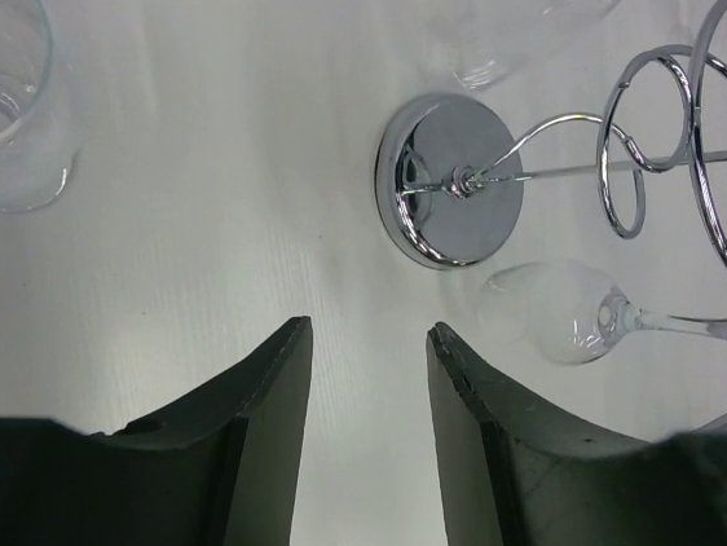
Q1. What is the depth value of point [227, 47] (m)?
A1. 0.340m or so.

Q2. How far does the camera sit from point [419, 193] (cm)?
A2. The depth is 40.0cm.

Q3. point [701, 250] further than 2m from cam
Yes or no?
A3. no

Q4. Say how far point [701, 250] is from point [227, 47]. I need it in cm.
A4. It's about 61.2cm.

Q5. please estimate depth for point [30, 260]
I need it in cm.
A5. 29.3cm from the camera.

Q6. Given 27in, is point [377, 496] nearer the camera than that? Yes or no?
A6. yes

